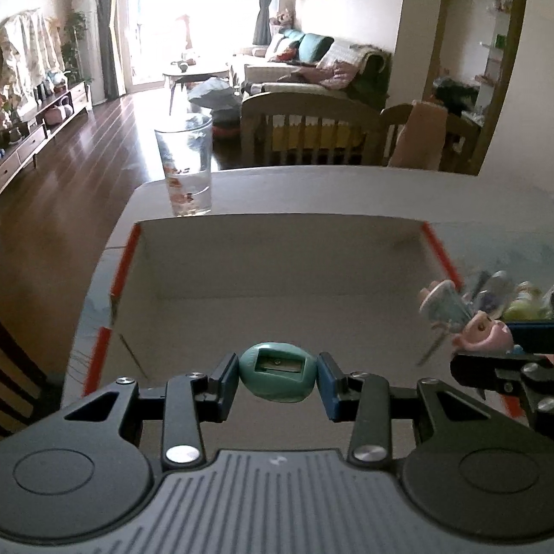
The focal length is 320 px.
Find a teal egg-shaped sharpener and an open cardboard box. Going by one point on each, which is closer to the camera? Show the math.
Teal egg-shaped sharpener: pixel (275, 374), depth ≈ 14.2 cm
Open cardboard box: pixel (280, 255), depth ≈ 31.4 cm
Depths: 14.2 < 31.4
Answer: teal egg-shaped sharpener
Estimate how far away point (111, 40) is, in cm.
294.8
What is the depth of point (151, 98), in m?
3.507
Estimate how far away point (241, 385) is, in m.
0.282
